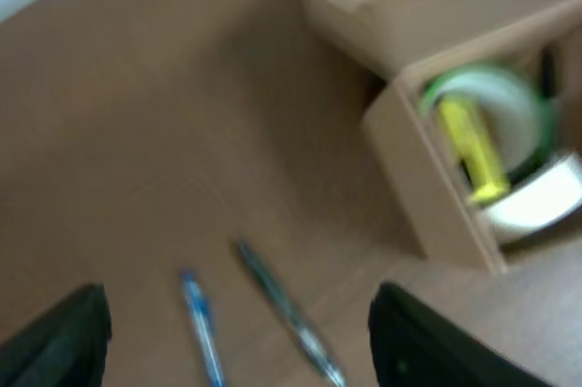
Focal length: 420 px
Is the blue pen at x=192, y=295 less than 600 mm from where the fingers end? (yes/no) Yes.
